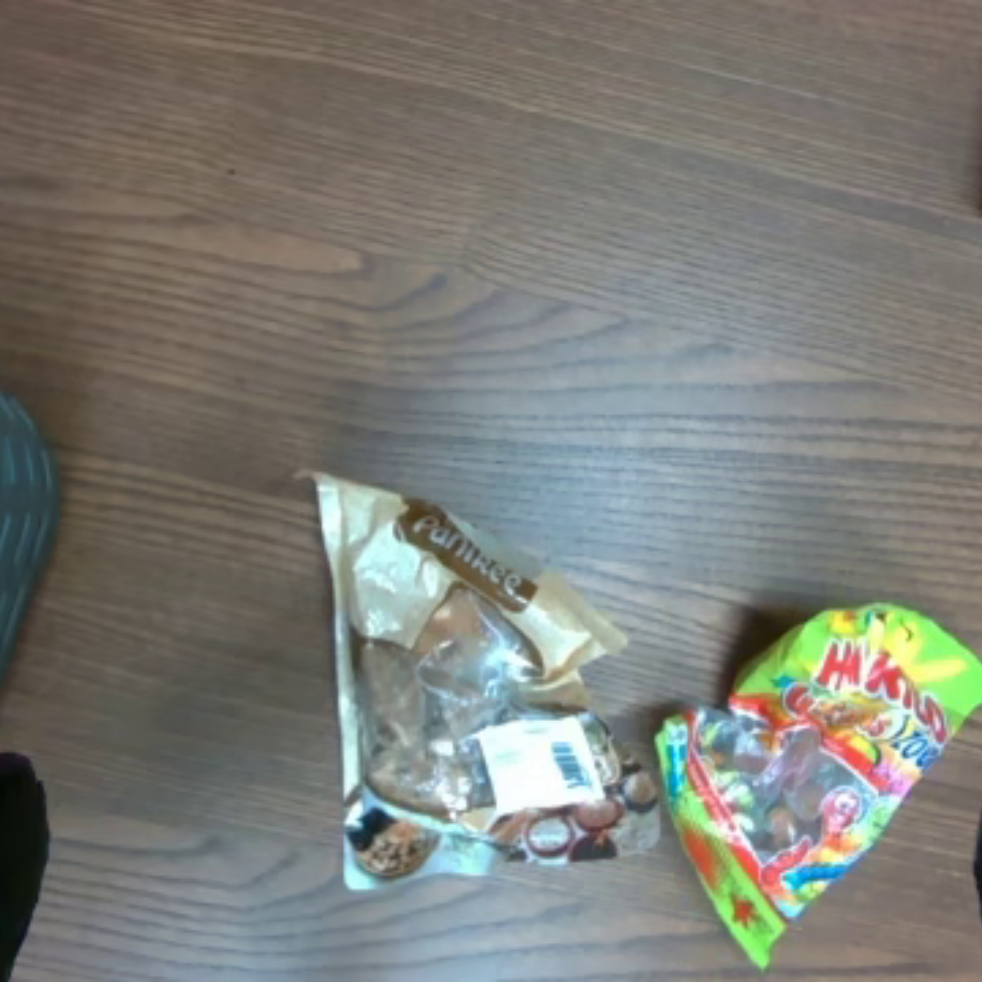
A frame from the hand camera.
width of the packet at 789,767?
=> 9.2cm
